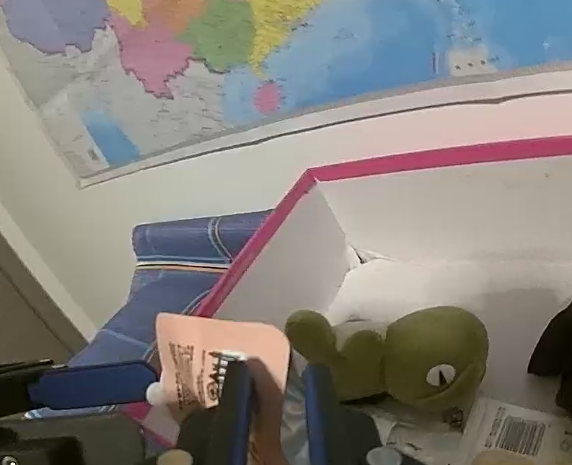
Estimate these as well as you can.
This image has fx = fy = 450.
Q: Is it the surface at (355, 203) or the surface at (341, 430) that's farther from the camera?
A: surface at (355, 203)
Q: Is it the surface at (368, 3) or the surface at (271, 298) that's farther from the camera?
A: surface at (271, 298)
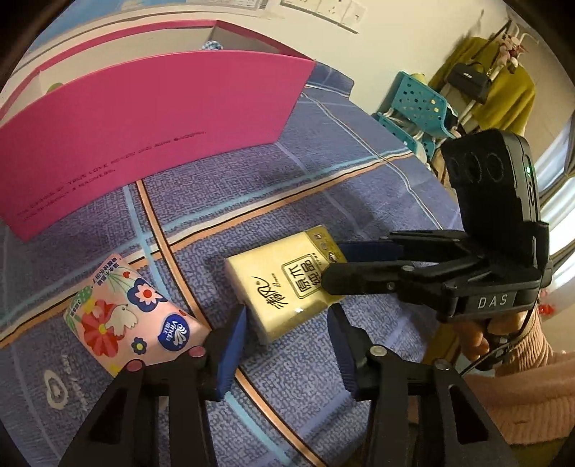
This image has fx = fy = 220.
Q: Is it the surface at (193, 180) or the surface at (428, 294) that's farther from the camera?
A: surface at (193, 180)
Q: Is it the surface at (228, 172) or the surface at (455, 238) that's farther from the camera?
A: surface at (228, 172)
